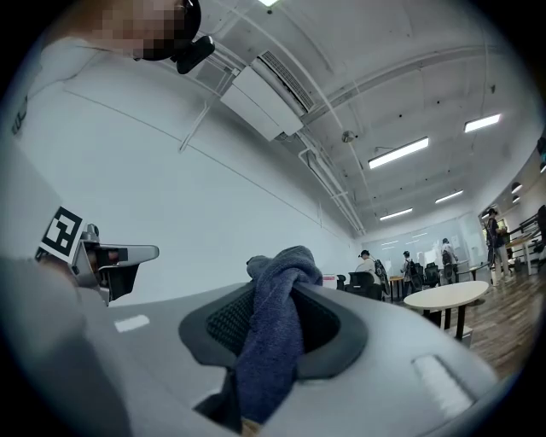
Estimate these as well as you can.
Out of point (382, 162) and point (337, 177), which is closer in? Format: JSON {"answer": "point (382, 162)"}
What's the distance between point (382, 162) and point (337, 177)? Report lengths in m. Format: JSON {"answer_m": 0.91}
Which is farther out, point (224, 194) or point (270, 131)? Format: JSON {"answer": "point (270, 131)"}
